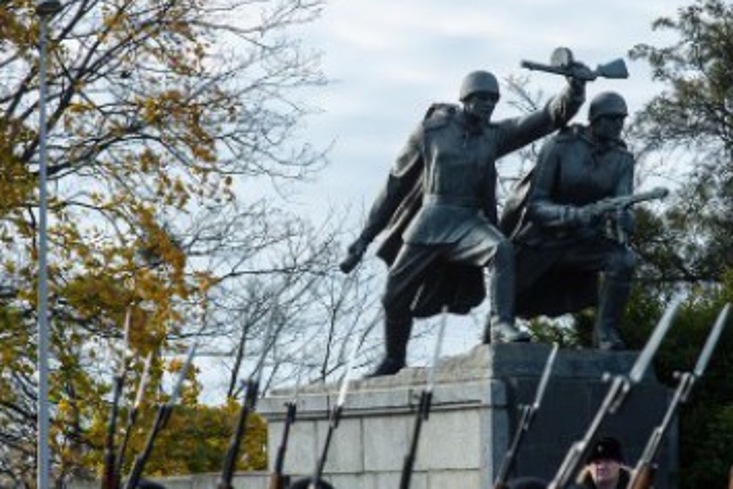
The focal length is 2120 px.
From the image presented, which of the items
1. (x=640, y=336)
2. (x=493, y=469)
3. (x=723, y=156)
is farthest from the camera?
(x=723, y=156)

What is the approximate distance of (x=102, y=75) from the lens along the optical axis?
88.2 ft

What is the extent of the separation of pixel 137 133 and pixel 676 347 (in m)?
9.31

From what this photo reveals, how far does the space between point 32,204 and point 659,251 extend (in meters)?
17.6

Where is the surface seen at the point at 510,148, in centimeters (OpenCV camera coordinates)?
(110, -74, 1626)

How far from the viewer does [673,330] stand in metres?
19.7

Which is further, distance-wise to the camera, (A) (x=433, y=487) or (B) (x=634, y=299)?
(B) (x=634, y=299)

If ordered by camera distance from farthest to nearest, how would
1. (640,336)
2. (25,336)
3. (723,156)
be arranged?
(723,156)
(25,336)
(640,336)

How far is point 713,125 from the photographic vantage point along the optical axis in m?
41.5

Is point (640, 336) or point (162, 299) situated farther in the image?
point (162, 299)

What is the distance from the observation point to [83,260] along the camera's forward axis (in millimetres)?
25814

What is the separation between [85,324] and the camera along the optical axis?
2590 cm

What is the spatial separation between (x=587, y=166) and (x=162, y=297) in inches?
420

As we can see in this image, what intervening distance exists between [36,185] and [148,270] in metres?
1.70

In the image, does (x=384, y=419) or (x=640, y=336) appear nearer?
(x=384, y=419)

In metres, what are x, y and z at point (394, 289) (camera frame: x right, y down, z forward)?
(0.22, 0.34, 16.41)

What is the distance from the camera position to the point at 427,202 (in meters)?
16.2

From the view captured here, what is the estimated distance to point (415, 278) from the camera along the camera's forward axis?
16276 mm

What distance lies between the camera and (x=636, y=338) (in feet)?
65.1

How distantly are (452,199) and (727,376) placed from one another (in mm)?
4914

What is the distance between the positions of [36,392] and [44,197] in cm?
292

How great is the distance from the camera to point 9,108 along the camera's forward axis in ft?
86.6

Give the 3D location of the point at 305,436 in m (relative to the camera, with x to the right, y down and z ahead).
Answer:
(-0.49, 1.54, 17.03)
